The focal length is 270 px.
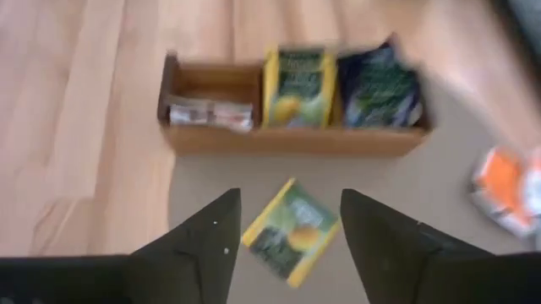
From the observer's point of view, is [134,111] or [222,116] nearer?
[222,116]

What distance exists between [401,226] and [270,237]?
0.194 metres

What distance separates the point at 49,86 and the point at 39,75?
0.020 meters

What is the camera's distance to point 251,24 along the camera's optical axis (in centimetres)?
35.2

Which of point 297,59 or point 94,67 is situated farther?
point 94,67

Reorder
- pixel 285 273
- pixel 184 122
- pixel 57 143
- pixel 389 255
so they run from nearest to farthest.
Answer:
pixel 389 255
pixel 184 122
pixel 285 273
pixel 57 143

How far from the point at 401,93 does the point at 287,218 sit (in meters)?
0.159

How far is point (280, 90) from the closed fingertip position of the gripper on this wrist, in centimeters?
15.9

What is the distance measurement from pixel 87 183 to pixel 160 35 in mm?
192

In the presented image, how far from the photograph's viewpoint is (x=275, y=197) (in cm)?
26.9

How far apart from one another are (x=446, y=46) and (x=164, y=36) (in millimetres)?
370

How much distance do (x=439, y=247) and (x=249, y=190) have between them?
0.217 m

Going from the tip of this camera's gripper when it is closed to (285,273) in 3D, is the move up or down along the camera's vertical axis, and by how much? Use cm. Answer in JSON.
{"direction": "down", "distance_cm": 8.8}

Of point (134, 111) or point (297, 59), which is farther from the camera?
point (134, 111)

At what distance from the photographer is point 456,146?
309mm

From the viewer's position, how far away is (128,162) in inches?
10.66

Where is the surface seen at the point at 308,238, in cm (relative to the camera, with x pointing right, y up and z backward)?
(3.8, -8.0, -25.7)

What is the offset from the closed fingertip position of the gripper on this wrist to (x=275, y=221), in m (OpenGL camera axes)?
(-0.003, -0.046, -0.151)

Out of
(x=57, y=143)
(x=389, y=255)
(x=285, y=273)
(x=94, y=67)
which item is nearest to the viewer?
(x=389, y=255)

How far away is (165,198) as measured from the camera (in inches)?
10.27

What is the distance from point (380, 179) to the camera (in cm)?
28.6

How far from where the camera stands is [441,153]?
304 millimetres

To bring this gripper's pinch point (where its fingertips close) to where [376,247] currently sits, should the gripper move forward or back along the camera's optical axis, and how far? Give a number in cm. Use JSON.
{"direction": "back", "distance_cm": 3.0}

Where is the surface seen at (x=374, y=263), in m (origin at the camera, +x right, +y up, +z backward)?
(0.032, -0.033, -0.081)

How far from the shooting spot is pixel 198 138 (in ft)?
0.801

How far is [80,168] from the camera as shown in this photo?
0.868 feet

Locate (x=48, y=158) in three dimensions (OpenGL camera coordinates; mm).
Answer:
(-215, -4, -266)
